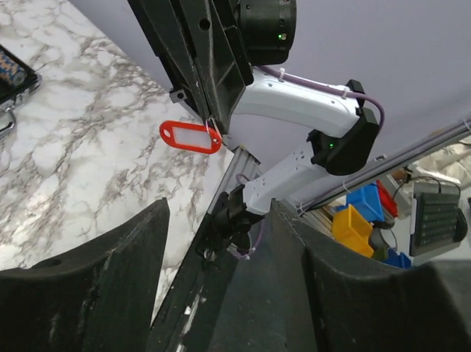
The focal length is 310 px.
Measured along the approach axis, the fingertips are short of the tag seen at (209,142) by 7 cm.
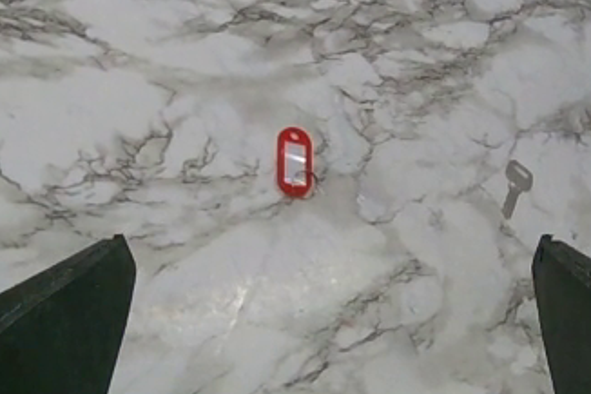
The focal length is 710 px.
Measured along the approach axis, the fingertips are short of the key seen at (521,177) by 27 cm.
